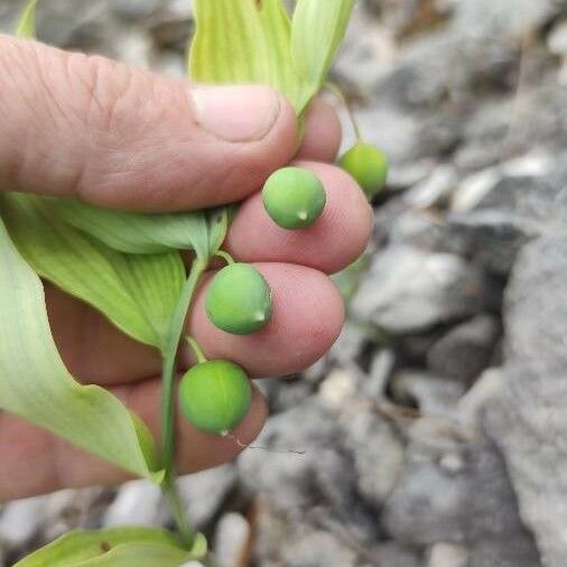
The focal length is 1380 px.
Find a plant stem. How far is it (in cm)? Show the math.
Position in the image: (170, 401)
Edges: (184, 540), (197, 258)
Apparent size = sqrt((197 - 184)**2 + (540 - 258)**2) = 282 px
Real size ~ 4.8 cm
Depth = focal length * real size / apparent size = 1380 * 4.8 / 282 = 23.5 cm
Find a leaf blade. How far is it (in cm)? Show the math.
Position in the image: (136, 228)
Edges: (50, 205), (206, 239)
Apparent size = sqrt((206 - 50)**2 + (239 - 205)**2) = 160 px
Real size ~ 2.7 cm
Depth = focal length * real size / apparent size = 1380 * 2.7 / 160 = 23.3 cm
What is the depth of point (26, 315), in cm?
22.1
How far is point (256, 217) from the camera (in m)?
0.230
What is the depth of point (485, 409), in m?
0.272
